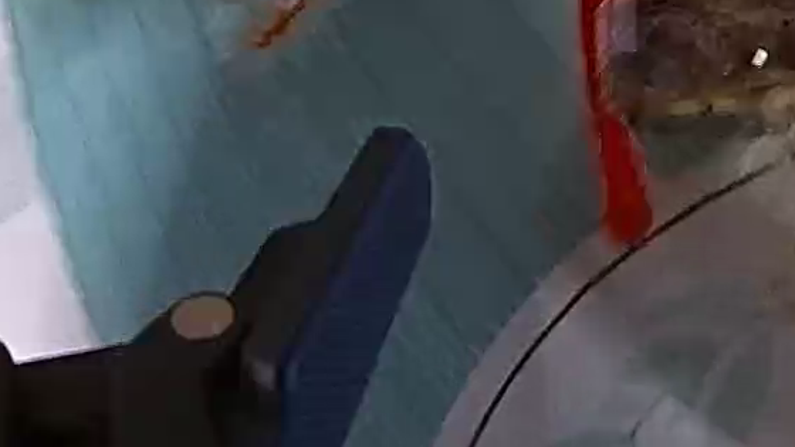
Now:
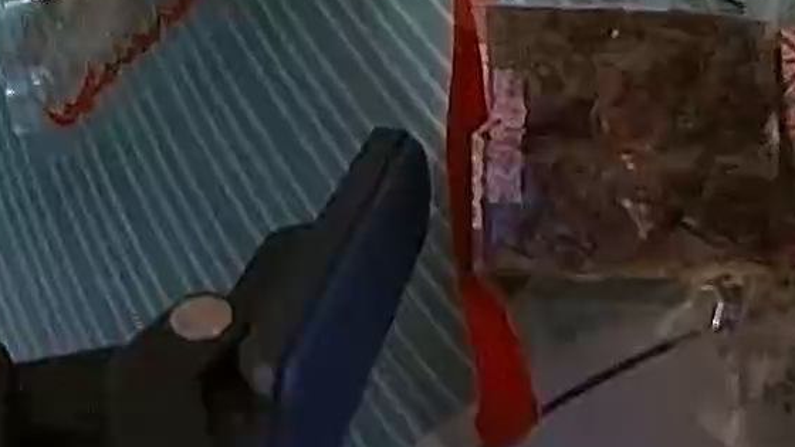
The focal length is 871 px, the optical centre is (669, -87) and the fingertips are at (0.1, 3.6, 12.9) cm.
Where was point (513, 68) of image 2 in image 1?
out of view
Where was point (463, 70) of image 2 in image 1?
out of view
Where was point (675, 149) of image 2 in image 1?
[750, 10]
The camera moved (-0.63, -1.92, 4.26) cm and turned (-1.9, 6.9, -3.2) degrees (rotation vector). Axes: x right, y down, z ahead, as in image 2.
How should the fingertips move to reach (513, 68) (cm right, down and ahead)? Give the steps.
Same point in image 1: out of view, so can't triangulate
Depth ≈ 11.5 cm
Right of the camera = (x − centre x) × depth ÷ focal length = (513 − 669) × 11.5 ÷ 871 = -2.1 cm
Down from the camera = (y − centre y) × depth ÷ focal length = (68 − (-87)) × 11.5 ÷ 871 = 2.0 cm
Offset = (right, down, depth) − fingertips = (-2.1, 2.0, 11.5) − (0.1, 3.6, 12.9) = (-2.2, -1.6, -1.4) cm
Is that point where the fingertips would close? no
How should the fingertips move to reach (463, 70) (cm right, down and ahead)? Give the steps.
Same point in image 1: out of view, so can't triangulate
Depth ≈ 11.6 cm
Right of the camera = (x − centre x) × depth ÷ focal length = (463 − 669) × 11.6 ÷ 871 = -2.7 cm
Down from the camera = (y − centre y) × depth ÷ focal length = (70 − (-87)) × 11.6 ÷ 871 = 2.1 cm
Offset = (right, down, depth) − fingertips = (-2.7, 2.1, 11.6) − (0.1, 3.6, 12.9) = (-2.8, -1.5, -1.3) cm
Is that point where the fingertips would close? maybe
